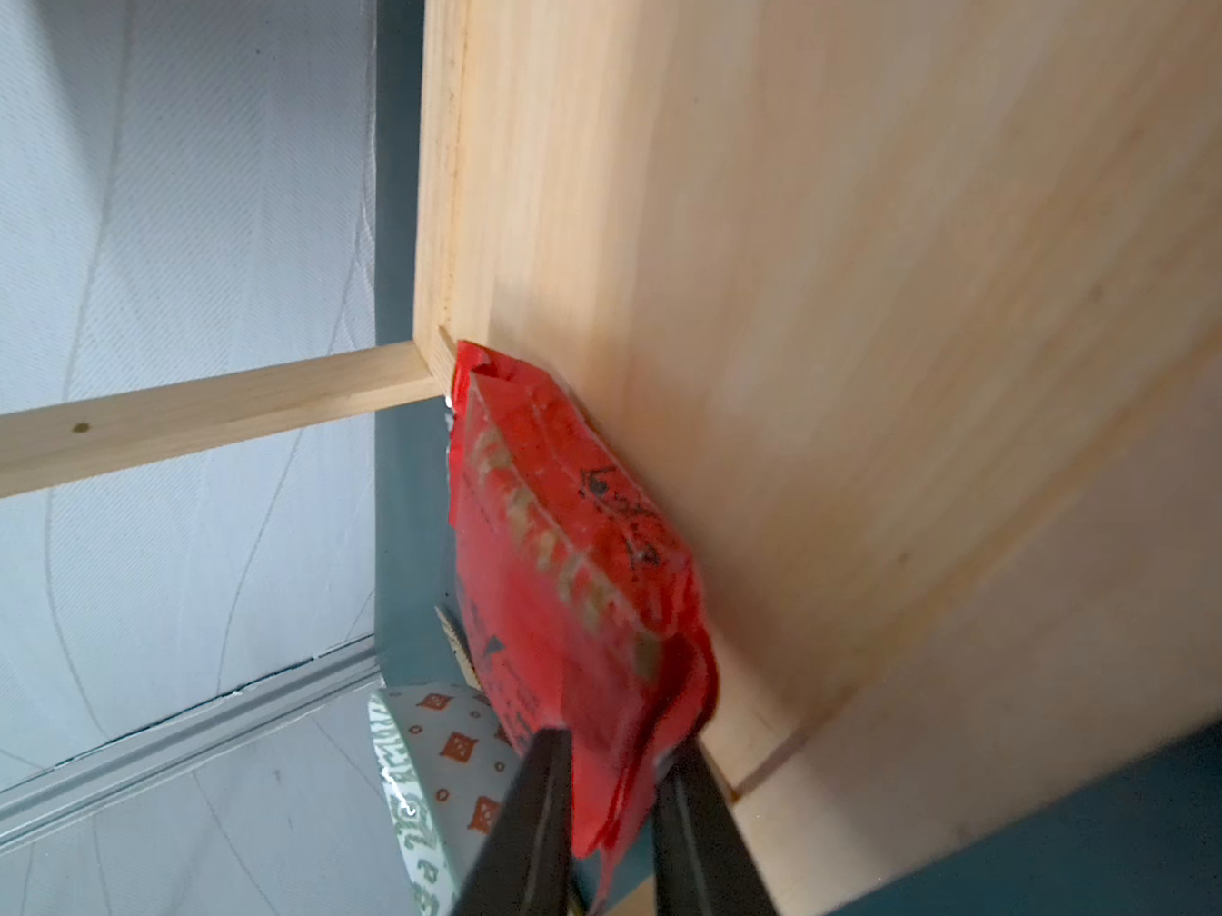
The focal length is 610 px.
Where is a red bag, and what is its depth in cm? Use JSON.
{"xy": [574, 565], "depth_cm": 9.5}
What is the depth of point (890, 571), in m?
0.08
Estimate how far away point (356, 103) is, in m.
0.28
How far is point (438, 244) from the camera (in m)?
0.18
